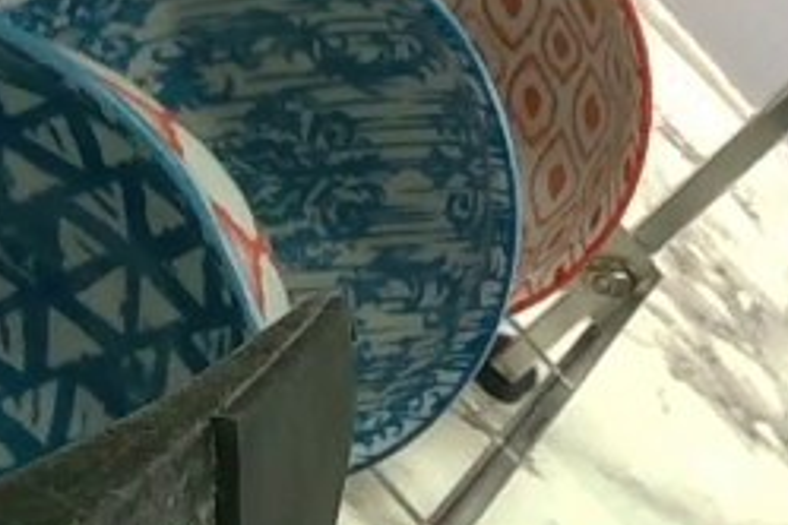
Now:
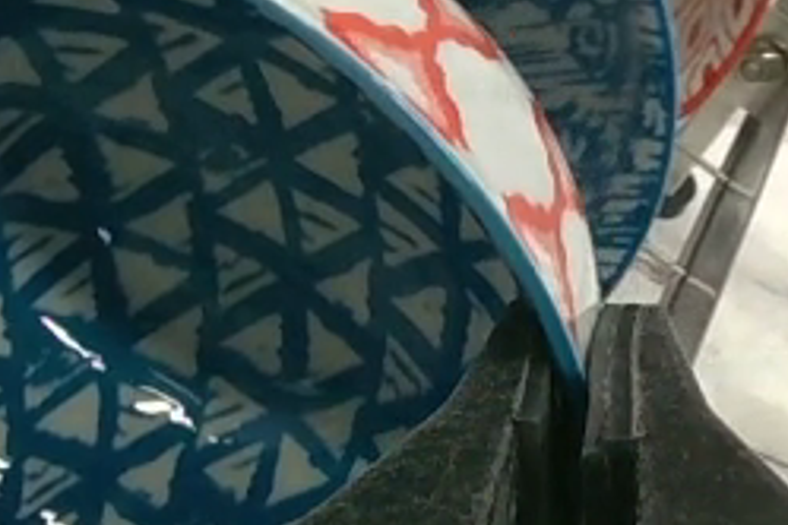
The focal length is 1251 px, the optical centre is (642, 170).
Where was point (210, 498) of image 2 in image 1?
out of view
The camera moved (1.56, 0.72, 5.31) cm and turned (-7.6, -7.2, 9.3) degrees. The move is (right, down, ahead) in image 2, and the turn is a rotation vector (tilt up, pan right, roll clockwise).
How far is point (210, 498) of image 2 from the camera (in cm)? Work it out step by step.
Same point in image 1: out of view, so can't triangulate
Depth ≈ 17.8 cm
